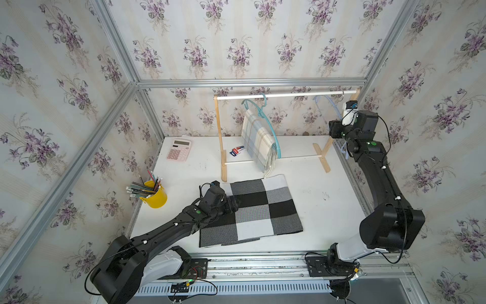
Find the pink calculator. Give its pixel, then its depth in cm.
(179, 151), 113.1 cm
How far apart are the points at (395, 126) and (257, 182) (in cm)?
69.6
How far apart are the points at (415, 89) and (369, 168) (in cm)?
49.0
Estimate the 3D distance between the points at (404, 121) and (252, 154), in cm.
68.7
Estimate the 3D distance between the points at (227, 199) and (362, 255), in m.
0.484
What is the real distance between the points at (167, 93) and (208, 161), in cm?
44.7
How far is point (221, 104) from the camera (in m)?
1.105
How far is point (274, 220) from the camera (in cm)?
86.9
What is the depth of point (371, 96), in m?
0.972
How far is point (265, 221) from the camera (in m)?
0.871
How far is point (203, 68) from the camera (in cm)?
94.1
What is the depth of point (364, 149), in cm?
55.5
